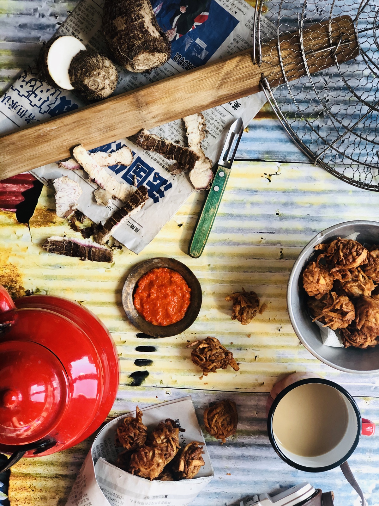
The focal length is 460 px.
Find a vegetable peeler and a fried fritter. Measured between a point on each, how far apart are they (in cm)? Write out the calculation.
Vegetable peeler: pixel (216, 191), depth ≈ 52.8 cm
Fried fritter: pixel (212, 355), depth ≈ 53.3 cm
Gap in the image plane ≈ 19.2 cm
Depth gap = 53.3 - 52.8 = 0.5 cm
Total distance = sqrt(gap in the image plane^2 + depth gap^2) = sqrt(19.2^2 + 0.5^2) = 19.2 cm
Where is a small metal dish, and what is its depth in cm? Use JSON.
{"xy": [147, 324], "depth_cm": 54.3}
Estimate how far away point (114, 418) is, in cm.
55.5
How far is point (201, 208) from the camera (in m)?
0.539
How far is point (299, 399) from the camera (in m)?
0.526
